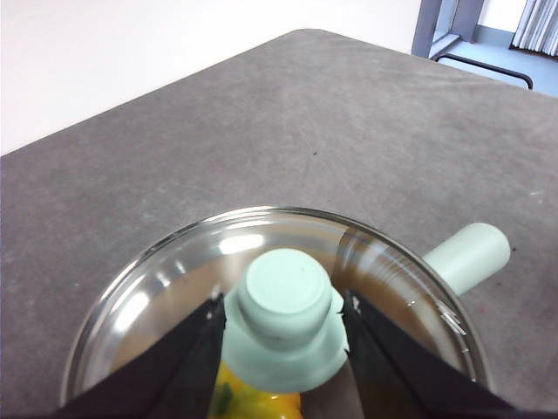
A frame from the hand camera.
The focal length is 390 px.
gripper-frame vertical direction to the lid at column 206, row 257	down
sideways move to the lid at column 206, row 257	left by 4.1 centimetres
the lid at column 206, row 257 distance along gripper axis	7.5 centimetres
